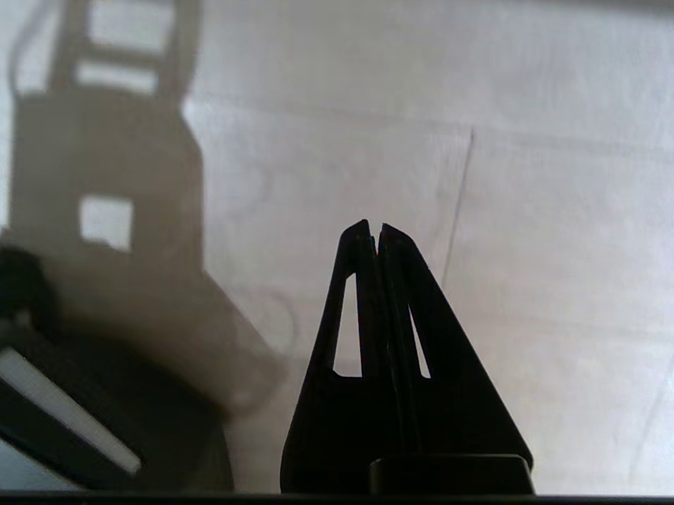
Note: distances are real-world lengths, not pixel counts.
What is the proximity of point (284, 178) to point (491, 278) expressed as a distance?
23.2 cm

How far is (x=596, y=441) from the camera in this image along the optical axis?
518 millimetres

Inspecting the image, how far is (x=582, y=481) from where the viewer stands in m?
0.54

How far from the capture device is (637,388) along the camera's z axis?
49.6 cm

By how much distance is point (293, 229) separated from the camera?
45.4 centimetres

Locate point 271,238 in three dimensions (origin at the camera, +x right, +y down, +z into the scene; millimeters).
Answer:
(-66, -14, 457)

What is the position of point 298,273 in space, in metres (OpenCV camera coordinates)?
(-0.040, 0.022, 0.467)

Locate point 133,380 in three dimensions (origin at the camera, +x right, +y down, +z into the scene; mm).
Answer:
(-207, 131, 460)

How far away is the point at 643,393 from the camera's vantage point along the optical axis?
49.8cm

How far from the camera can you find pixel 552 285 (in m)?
0.46

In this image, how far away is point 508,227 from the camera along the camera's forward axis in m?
0.45

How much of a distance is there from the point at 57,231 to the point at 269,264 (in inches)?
8.60

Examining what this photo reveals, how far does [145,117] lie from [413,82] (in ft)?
0.82

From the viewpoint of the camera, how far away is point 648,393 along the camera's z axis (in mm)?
498

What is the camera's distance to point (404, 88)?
412 mm

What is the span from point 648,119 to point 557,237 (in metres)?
0.13

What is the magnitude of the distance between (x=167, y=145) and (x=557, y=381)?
18.77 inches

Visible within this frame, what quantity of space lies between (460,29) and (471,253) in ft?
0.68
